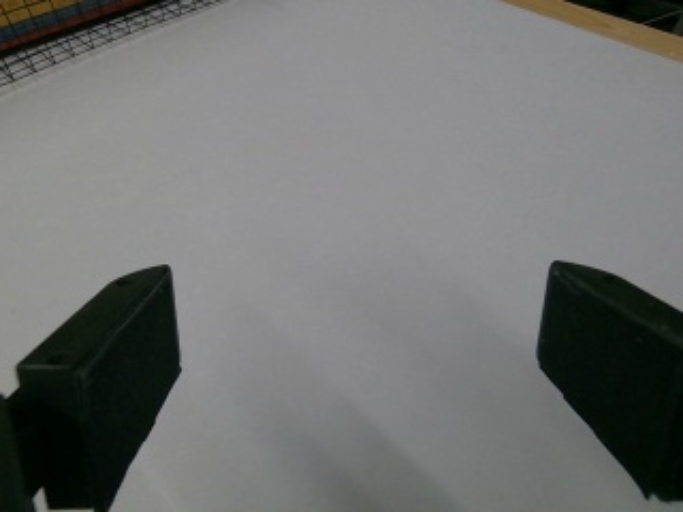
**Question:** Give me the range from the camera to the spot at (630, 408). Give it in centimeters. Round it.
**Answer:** around 7 cm

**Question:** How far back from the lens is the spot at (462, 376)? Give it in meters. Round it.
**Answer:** around 0.16 m

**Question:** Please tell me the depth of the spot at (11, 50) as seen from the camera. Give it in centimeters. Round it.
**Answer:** around 30 cm

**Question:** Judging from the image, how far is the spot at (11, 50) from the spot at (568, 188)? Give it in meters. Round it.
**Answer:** around 0.35 m

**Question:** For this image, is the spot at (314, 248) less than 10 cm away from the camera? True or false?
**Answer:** false

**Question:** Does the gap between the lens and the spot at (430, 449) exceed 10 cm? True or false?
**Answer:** true

